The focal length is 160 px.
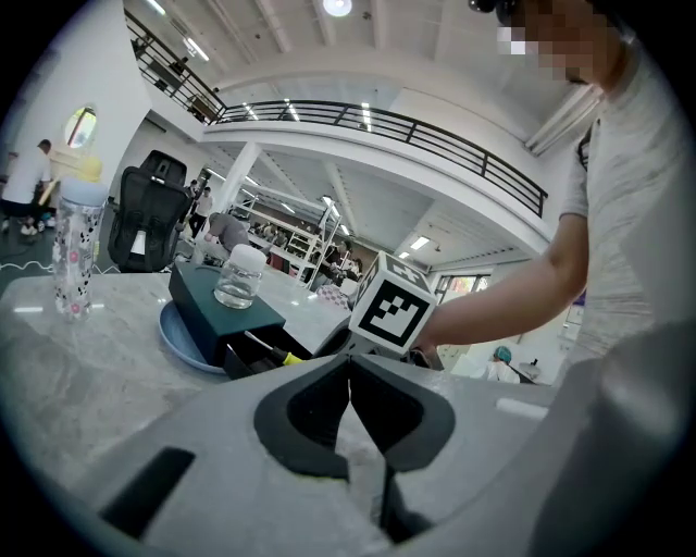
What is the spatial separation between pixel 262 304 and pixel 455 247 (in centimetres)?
488.7

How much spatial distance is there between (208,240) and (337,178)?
276.0 centimetres

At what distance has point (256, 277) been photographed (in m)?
0.286

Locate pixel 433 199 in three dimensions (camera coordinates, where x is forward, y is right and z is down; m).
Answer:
(2.604, 1.530, -1.351)

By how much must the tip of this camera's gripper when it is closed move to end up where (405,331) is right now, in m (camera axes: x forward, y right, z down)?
(0.039, 0.047, 0.001)

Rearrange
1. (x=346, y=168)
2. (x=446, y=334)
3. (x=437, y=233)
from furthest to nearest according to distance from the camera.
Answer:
(x=437, y=233) → (x=346, y=168) → (x=446, y=334)

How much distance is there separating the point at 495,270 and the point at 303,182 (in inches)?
219.13

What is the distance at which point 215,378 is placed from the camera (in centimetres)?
19.7

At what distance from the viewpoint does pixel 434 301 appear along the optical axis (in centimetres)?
14.5

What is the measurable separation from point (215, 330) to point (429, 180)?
2585 mm

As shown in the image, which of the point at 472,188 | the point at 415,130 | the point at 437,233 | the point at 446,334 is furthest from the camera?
the point at 437,233

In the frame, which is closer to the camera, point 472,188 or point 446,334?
point 446,334

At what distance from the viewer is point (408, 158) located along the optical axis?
1.965 meters

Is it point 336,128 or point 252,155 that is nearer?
point 336,128

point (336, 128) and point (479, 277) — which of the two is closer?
point (336, 128)

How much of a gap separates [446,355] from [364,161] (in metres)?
3.724

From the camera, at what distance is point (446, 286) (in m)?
5.475

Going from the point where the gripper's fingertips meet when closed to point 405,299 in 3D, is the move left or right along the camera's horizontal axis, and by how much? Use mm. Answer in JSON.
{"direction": "right", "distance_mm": 45}

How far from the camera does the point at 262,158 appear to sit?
3253mm

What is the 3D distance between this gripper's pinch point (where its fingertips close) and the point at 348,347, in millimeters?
87

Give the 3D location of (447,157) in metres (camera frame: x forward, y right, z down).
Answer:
(2.110, 1.633, -1.935)

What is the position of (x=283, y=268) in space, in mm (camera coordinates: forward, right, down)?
(3239, -1332, -136)

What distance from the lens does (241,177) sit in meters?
2.592

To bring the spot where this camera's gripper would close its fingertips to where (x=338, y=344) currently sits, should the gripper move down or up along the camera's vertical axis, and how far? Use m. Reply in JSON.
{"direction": "down", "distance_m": 0.053}

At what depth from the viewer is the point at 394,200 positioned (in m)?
3.374

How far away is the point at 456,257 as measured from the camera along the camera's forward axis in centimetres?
450.2

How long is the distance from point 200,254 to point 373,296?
2390 mm
